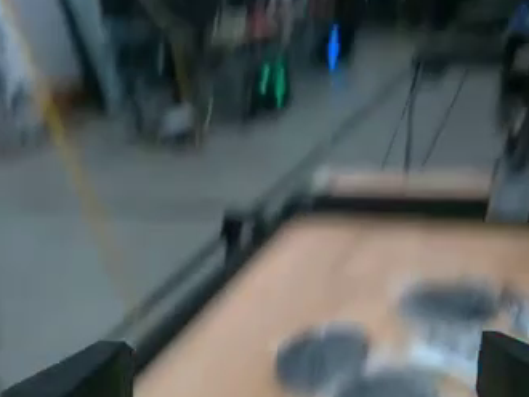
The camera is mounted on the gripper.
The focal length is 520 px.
Is the bagged dark disc located at <321, 357> left or right of the gripper, and by how much? A rough figure will do. Answer: Right: 50 mm.
Along the gripper's pointing direction, how far is the fingertip plane from the bagged dark disc located at <321, 357>? A rough figure will do. Answer: 328 mm.
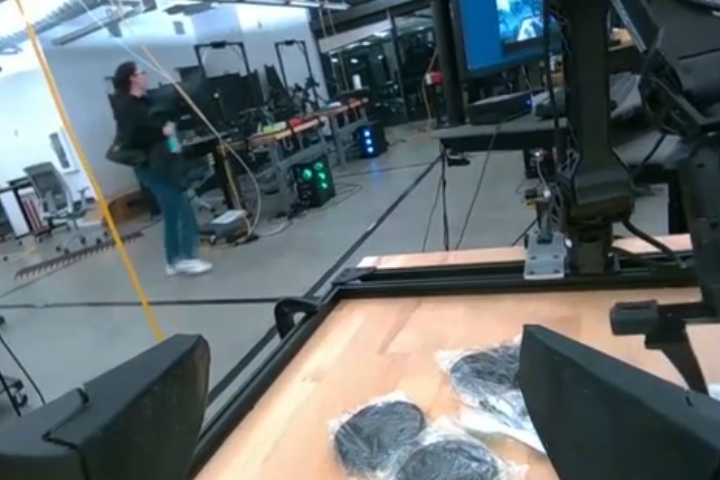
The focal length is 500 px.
Is the bagged dark disc located at <382, 427> left or right of the gripper, and by how much? A rough figure will do. Answer: Right: 52 mm.
Along the gripper's pointing direction, how far is the fingertip plane from the bagged dark disc located at <382, 427>? A rough figure will do. Answer: 300 mm.
